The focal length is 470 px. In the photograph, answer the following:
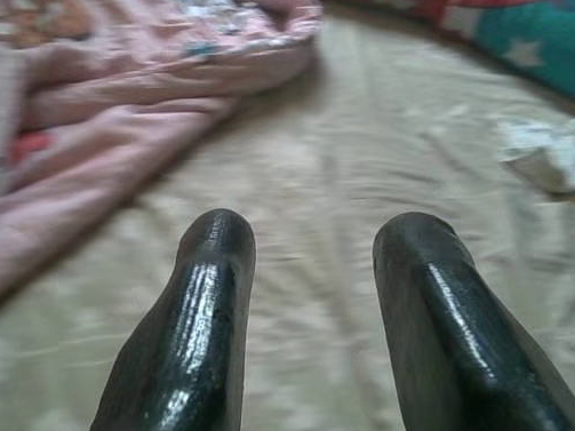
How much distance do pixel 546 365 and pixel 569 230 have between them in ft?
1.943

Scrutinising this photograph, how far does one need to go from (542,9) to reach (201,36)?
54.8cm

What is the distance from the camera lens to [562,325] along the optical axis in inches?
18.04

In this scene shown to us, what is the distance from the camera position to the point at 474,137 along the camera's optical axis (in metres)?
0.677

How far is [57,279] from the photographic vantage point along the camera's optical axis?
40.5 cm

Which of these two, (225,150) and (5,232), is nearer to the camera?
(5,232)

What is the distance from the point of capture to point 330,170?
57.5cm

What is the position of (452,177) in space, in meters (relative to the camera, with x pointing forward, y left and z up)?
(0.604, -0.215, 0.049)

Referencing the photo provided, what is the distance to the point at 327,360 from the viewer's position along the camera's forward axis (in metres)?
0.391

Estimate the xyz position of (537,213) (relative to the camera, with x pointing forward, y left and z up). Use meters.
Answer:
(0.581, -0.315, 0.003)

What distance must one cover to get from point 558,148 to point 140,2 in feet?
2.278

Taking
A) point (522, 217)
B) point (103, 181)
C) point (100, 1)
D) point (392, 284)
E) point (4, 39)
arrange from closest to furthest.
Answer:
point (392, 284), point (103, 181), point (522, 217), point (4, 39), point (100, 1)

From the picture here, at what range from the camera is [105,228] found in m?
0.452

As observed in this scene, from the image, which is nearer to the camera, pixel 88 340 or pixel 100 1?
pixel 88 340

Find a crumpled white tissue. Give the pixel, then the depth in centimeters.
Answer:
[554, 153], 64.3 centimeters

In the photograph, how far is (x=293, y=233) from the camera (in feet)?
1.607

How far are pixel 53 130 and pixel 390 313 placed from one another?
51.0 centimetres

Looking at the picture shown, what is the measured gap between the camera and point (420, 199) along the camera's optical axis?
566 mm
